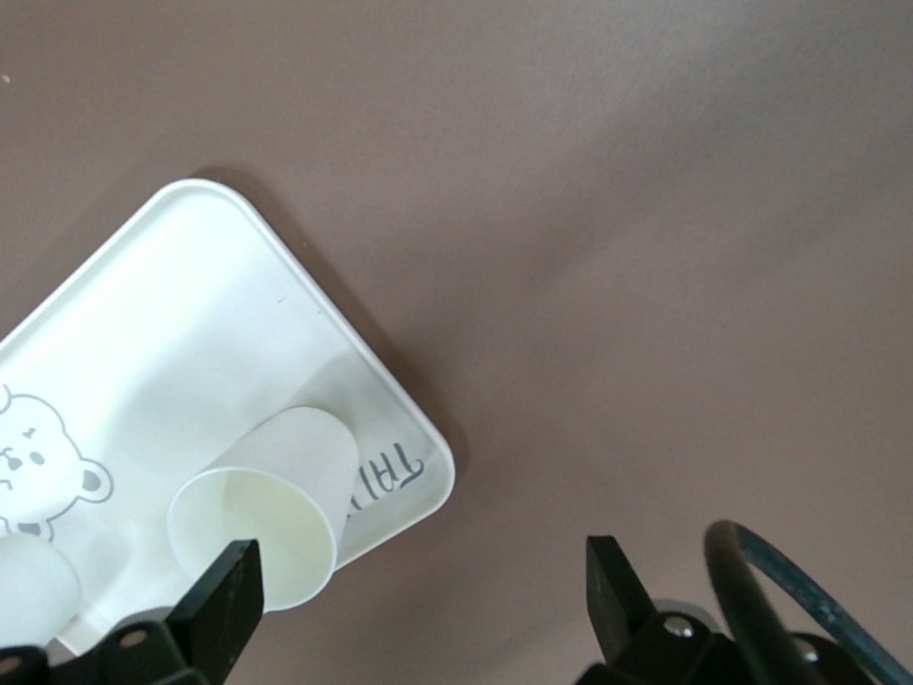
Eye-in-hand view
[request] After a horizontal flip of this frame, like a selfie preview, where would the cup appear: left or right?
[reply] right
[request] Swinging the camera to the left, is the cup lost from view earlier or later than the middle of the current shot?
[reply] later
